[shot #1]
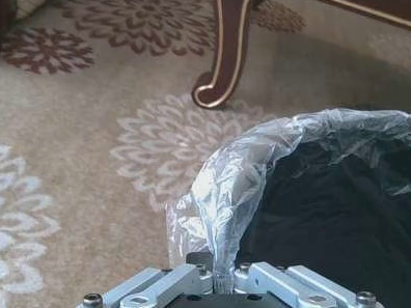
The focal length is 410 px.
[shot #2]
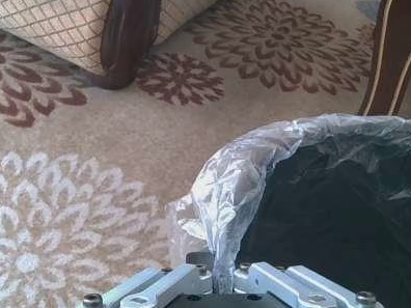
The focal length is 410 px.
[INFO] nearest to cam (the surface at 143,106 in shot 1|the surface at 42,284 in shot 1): surface at 42,284 in shot 1
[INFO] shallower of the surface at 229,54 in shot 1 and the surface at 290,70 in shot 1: surface at 229,54 in shot 1
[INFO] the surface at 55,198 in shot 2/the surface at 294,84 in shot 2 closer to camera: surface at 55,198 in shot 2
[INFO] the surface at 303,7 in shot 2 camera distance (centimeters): 145.8
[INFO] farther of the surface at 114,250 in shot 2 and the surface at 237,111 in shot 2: surface at 237,111 in shot 2
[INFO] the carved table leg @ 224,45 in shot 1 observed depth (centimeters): 85.8
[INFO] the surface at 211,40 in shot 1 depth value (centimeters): 123.3
